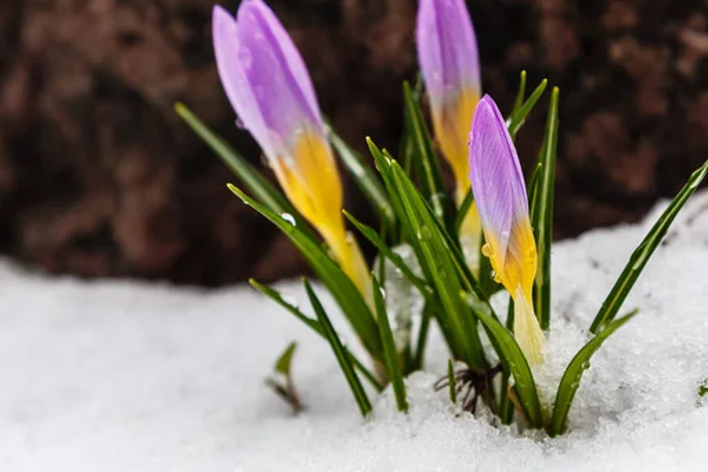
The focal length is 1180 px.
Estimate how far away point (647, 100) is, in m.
0.347
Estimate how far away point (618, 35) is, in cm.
34.4
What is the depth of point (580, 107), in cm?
35.2
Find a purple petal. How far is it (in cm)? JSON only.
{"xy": [497, 177], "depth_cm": 22.9}
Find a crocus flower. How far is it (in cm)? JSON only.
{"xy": [285, 122], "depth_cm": 26.5}
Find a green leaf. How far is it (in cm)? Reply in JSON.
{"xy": [546, 215], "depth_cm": 26.2}
